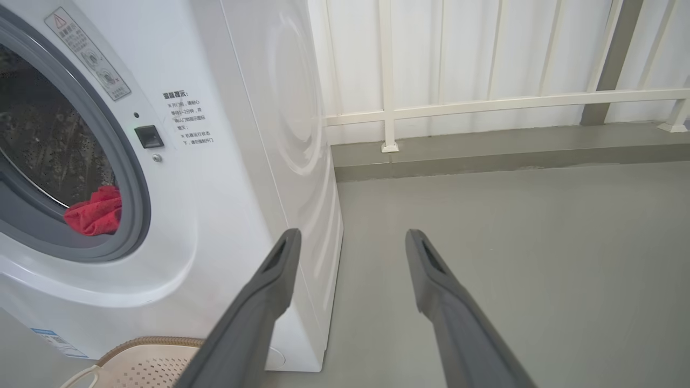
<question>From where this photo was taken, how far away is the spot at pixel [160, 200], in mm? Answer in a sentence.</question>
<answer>The estimated depth of the spot at pixel [160, 200] from the camera is 298 mm.</answer>
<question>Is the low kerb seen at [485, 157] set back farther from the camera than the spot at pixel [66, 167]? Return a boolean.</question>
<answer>true</answer>
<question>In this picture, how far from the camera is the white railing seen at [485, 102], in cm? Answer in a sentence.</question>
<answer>The z-distance from the camera to the white railing seen at [485, 102] is 96.0 cm.</answer>
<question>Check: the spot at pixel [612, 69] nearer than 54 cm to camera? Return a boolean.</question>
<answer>false</answer>
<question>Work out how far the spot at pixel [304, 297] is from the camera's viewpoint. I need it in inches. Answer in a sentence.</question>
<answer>From where the picture was taken, the spot at pixel [304, 297] is about 15.1 in away.</answer>
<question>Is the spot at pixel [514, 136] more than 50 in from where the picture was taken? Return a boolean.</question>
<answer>false</answer>
